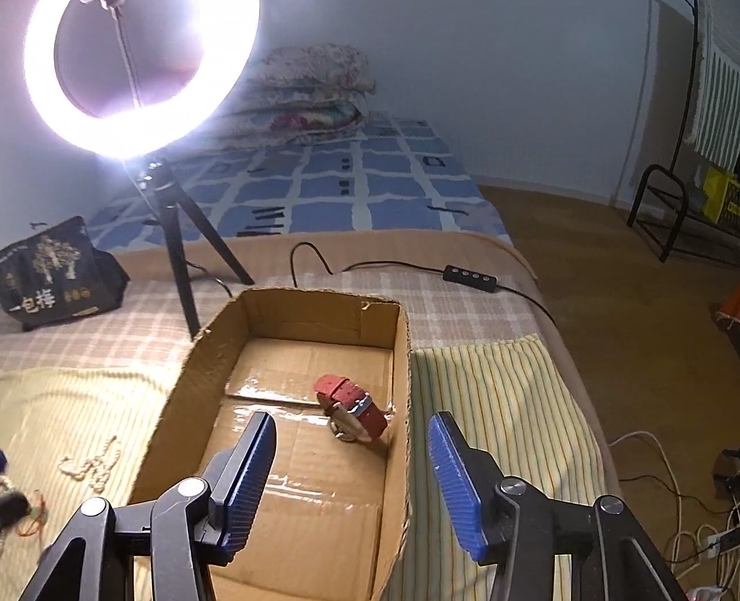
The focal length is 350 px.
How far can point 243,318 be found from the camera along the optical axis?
0.34 m

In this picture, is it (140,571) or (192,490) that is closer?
(192,490)

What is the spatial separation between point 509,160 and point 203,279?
5.100 feet

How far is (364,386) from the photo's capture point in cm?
31.3

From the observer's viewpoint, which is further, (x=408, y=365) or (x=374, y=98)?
(x=374, y=98)

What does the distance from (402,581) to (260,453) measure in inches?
7.23

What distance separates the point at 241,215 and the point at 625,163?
191.8cm

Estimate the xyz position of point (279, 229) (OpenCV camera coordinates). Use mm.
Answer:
(-154, -124, 578)

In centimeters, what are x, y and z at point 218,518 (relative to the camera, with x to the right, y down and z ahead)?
(-3.4, 4.8, 6.2)

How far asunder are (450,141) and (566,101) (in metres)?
0.64

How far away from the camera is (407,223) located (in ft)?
1.94

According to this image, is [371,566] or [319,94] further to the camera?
[319,94]

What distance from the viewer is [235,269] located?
429 mm

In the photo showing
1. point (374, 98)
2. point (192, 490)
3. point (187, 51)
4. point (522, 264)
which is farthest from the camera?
point (374, 98)

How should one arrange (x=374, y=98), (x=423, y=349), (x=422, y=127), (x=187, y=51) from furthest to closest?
(x=374, y=98) > (x=422, y=127) > (x=423, y=349) > (x=187, y=51)

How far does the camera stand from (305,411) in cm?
29.1

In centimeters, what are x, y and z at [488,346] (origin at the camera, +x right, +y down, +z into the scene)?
(12.4, 4.6, 34.9)

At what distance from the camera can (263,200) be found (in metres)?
0.68

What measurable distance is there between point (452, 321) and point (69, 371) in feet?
1.55

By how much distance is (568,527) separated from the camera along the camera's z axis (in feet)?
0.19

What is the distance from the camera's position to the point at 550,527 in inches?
2.21

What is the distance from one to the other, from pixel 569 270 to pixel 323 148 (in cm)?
90.9

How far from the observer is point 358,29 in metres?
1.12
